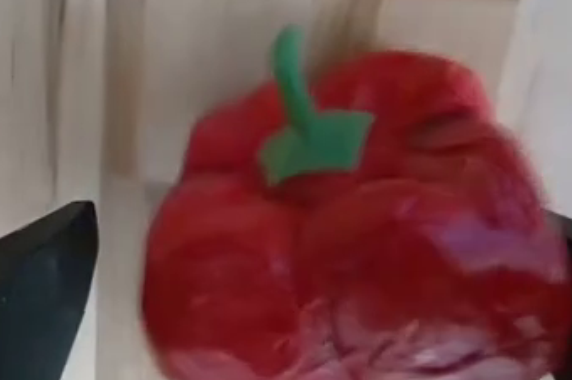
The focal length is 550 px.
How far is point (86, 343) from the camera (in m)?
0.144
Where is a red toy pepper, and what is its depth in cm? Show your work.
Position in the image: (362, 249)
Edge pixels: (147, 241), (562, 241)
Span in pixels = 562 − 147 = 415 px
True span ≈ 6.0 cm
Depth = focal length × true span ÷ span in pixels = 550 × 6.0 ÷ 415 = 8.0 cm
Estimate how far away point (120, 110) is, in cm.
12.5
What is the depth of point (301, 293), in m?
0.075
